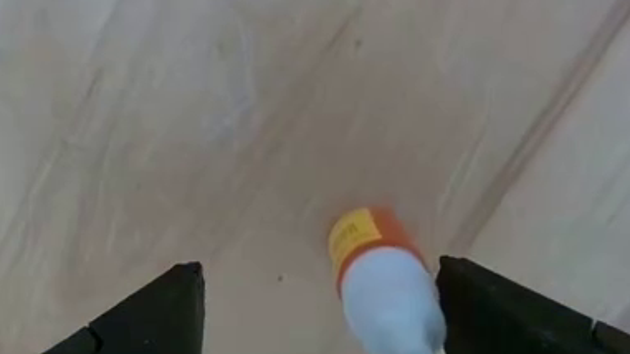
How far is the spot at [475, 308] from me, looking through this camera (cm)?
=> It's 9.1 cm away.
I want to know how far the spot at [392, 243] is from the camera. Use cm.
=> The depth is 10.4 cm.
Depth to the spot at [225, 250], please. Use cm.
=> Somewhere near 12.5 cm.
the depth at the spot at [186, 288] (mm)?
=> Close to 88 mm.
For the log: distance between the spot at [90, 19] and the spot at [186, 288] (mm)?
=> ~64 mm
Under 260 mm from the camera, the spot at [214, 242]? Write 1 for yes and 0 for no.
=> 1
